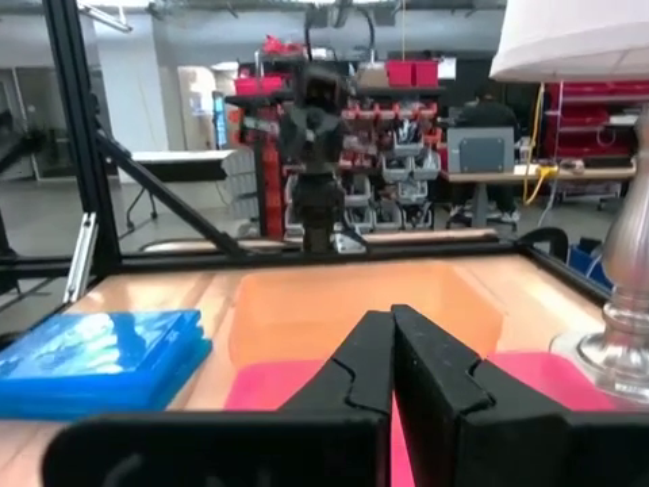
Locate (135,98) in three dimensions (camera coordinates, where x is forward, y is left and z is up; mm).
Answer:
(4967, 2079, 1607)

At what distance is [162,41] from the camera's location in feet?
16.011

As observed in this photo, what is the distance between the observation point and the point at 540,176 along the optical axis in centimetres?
226.2

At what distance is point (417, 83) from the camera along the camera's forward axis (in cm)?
222.8

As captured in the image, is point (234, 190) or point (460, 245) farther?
point (234, 190)

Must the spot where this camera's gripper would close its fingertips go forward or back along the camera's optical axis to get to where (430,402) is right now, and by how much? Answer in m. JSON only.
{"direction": "back", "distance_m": 0.037}

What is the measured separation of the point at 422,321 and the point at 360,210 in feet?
7.503

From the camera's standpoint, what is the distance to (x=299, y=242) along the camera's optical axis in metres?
0.836

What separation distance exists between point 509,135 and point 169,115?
3938 mm

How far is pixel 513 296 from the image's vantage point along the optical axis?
59.8 centimetres

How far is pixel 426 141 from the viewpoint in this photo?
7.649 feet

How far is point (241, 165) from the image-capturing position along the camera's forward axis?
2857mm

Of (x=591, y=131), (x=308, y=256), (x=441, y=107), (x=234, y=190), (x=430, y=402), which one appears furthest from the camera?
(x=591, y=131)

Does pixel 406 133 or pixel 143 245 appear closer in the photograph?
pixel 143 245

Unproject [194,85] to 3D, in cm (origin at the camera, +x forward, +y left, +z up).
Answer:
(497.1, 144.4, 175.1)

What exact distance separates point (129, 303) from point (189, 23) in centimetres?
500.0

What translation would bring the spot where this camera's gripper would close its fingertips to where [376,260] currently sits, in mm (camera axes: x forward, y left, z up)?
(654, -75, -10)

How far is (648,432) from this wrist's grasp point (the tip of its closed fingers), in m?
0.075

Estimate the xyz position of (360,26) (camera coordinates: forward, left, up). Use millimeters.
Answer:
(4670, -385, 2311)

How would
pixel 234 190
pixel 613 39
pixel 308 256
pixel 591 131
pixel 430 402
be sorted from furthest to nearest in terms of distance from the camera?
1. pixel 591 131
2. pixel 234 190
3. pixel 308 256
4. pixel 613 39
5. pixel 430 402

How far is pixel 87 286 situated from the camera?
707 millimetres

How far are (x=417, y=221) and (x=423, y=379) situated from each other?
2.391 meters

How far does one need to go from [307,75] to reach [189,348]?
1.192ft

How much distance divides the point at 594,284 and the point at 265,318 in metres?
0.448

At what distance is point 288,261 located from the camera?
765mm

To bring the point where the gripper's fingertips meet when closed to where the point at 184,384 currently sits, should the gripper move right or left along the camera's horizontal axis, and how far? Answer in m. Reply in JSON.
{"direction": "left", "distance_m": 0.155}

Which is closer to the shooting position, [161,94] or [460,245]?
[460,245]
